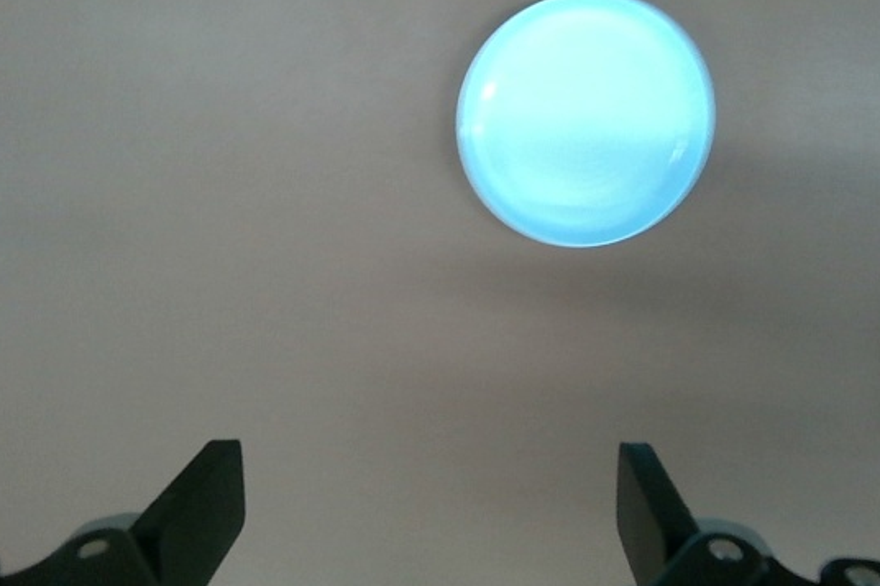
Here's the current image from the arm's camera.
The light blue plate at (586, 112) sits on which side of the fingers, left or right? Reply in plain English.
Horizontally, the light blue plate at (586, 112) is offset from the gripper to the right.
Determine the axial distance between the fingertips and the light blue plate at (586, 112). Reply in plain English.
The forward distance from the fingertips along the gripper's axis to the light blue plate at (586, 112) is 32.8 cm.
